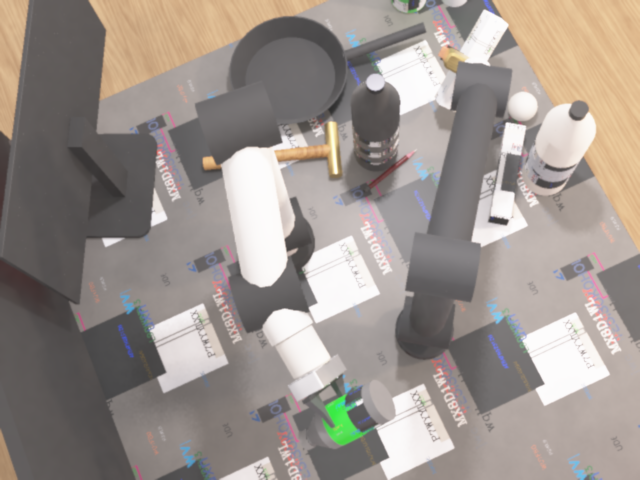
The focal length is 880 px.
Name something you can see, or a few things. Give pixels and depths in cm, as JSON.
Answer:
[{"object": "bottle", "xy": [375, 123], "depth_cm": 151.8}]

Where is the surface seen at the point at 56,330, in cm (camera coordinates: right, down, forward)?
(-46.2, 15.9, 153.6)

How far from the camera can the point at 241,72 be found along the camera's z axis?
5.918 ft

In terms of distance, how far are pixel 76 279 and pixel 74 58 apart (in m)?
0.387

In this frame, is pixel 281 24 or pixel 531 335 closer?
pixel 531 335

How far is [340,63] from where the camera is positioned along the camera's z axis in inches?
70.19

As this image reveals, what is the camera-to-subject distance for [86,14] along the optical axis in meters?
1.593

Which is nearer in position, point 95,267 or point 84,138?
point 84,138

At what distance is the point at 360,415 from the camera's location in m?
1.264

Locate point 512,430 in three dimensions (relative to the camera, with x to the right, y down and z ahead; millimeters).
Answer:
(350, 346, 1593)

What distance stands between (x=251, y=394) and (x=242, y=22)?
139.2 centimetres

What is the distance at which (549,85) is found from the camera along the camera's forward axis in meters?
2.535

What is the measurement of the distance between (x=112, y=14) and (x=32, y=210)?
1502 mm

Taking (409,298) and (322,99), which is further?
(322,99)

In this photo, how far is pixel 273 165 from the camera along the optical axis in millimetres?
1334

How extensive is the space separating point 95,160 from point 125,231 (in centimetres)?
21.0

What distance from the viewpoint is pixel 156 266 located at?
1.720 meters

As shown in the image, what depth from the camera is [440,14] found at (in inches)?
72.01
